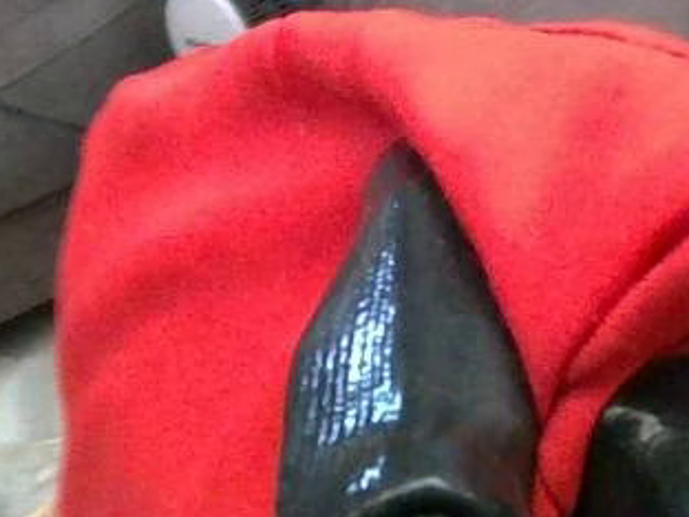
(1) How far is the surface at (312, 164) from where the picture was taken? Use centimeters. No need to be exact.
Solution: about 11 cm
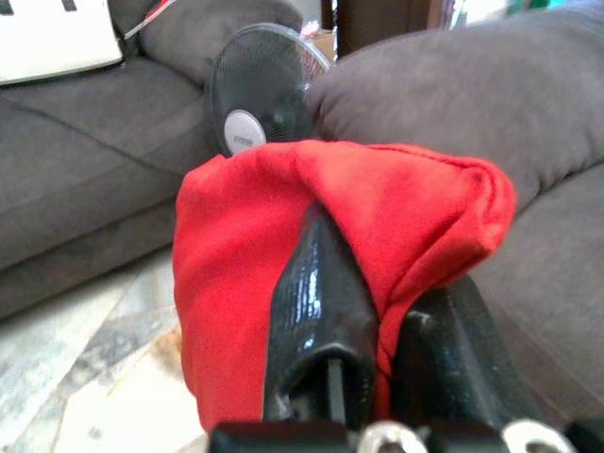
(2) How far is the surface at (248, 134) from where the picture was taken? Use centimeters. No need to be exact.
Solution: about 67 cm
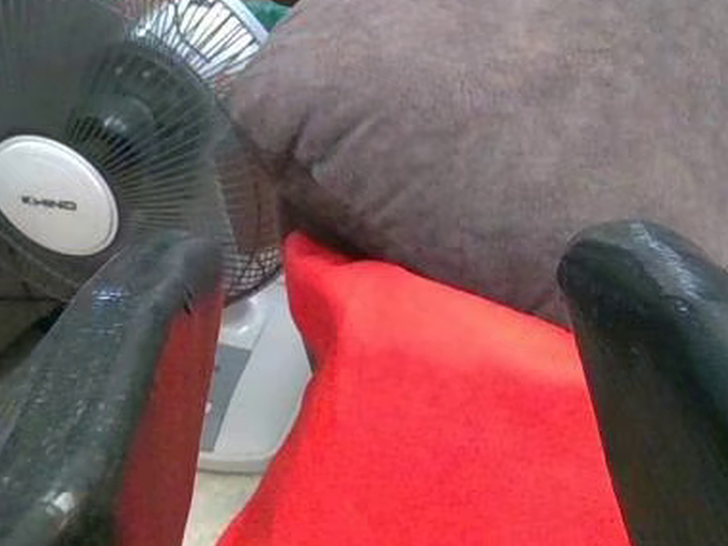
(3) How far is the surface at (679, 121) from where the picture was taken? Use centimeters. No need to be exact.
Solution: about 36 cm
